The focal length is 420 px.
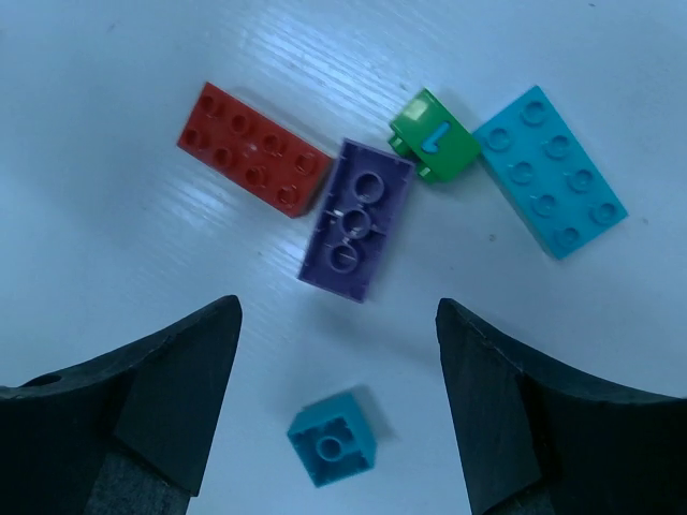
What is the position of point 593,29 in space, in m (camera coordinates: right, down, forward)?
(0.097, -0.091, 0.168)

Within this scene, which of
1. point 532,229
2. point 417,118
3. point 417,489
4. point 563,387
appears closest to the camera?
point 563,387

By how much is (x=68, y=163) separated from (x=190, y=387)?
16.8 cm

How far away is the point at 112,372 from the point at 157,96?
6.32 inches

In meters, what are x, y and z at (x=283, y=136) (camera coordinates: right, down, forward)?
(-0.028, -0.049, 0.176)

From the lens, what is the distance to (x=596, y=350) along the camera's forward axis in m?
0.191

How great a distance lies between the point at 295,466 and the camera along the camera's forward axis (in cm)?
22.4

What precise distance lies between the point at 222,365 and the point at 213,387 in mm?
10

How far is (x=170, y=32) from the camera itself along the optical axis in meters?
0.192

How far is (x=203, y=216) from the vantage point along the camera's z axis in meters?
0.206

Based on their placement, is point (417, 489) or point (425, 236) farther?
point (417, 489)

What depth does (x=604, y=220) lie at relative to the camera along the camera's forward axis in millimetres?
164

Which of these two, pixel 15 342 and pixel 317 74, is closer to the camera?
pixel 317 74

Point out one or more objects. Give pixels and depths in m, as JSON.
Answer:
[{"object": "red brick", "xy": [254, 163], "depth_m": 0.180}, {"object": "green brick", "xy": [433, 136], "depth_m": 0.155}, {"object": "long teal brick", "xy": [547, 170], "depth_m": 0.166}, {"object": "purple brick", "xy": [355, 219], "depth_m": 0.175}, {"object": "small teal brick", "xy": [333, 447], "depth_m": 0.200}]

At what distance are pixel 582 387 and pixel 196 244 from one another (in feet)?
0.599

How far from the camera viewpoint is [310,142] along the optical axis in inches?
7.57

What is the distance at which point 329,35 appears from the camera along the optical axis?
0.183m

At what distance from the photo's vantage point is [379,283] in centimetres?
20.0
